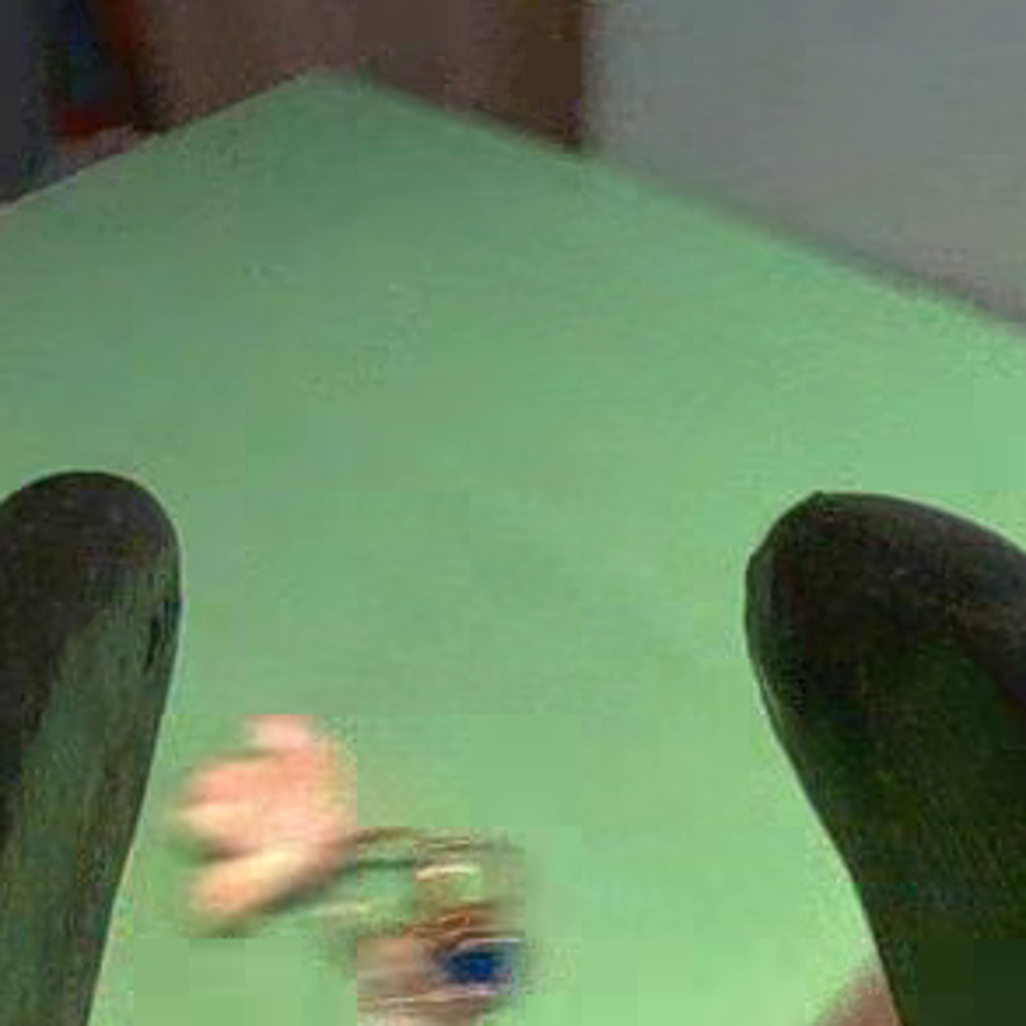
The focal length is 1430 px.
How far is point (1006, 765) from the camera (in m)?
0.071
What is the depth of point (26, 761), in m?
0.068
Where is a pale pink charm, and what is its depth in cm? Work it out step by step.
Position in the image: (267, 810)
Endpoints: (185, 832), (351, 805)
Apparent span = √((351 - 185)² + (832 - 805)²) = 168 px
True span ≈ 3.9 cm
Distance from the camera = focal length × true span / apparent span = 1430 × 3.9 / 168 = 33.2 cm
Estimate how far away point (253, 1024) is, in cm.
30.3
